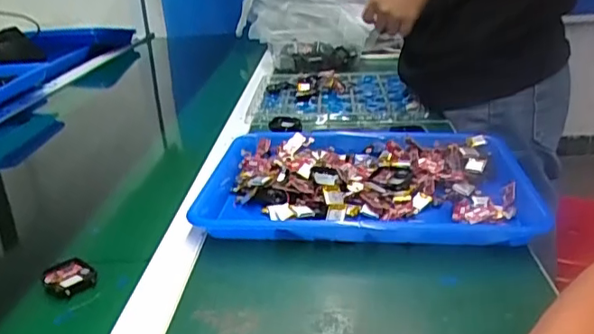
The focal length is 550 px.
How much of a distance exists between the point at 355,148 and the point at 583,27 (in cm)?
152.7

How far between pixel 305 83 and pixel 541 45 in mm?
390

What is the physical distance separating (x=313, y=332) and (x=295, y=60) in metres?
0.837

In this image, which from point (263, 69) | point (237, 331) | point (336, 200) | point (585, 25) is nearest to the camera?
point (237, 331)

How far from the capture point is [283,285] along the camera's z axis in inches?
17.99

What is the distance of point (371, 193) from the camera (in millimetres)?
565

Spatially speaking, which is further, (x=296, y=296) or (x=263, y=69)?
(x=263, y=69)

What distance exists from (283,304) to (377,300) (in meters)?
0.073

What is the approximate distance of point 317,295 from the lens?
0.435 metres

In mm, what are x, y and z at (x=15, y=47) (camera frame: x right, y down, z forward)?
(-610, -260, 1195)

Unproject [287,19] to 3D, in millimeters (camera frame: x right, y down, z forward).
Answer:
(-23, -355, 1323)

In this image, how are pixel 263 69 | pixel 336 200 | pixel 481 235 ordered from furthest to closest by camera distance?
pixel 263 69 → pixel 336 200 → pixel 481 235

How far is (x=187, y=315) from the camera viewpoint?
41.9 cm

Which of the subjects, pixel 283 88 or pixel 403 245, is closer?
pixel 403 245

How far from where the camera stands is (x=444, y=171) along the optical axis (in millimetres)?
597

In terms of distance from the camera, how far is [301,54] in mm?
1148

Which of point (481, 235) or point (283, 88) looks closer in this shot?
point (481, 235)

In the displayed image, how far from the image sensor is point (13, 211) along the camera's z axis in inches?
91.11

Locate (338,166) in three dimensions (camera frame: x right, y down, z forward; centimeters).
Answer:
(4.6, -0.1, 61.3)

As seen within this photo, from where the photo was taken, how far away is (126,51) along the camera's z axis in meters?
1.486

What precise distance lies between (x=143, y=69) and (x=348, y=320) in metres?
1.415

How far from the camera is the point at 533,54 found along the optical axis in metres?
0.811

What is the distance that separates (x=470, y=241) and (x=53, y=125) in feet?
2.842
